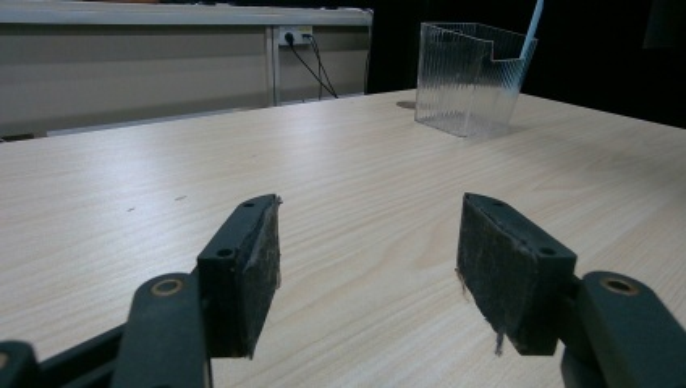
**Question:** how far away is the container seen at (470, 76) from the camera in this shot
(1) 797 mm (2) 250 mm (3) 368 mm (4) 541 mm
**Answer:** (3) 368 mm

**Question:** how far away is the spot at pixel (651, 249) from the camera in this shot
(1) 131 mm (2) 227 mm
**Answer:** (2) 227 mm

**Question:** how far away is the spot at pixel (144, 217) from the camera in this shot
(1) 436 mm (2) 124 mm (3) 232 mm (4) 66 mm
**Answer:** (3) 232 mm

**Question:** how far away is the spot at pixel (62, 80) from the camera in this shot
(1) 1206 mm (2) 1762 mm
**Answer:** (1) 1206 mm

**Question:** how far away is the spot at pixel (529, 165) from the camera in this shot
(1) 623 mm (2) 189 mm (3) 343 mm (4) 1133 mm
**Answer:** (3) 343 mm

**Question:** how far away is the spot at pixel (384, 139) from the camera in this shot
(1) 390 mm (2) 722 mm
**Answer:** (1) 390 mm

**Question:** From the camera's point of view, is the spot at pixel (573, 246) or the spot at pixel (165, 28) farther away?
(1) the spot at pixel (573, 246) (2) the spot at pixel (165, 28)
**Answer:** (2) the spot at pixel (165, 28)

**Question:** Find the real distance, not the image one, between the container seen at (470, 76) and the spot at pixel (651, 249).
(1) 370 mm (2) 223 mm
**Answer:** (2) 223 mm

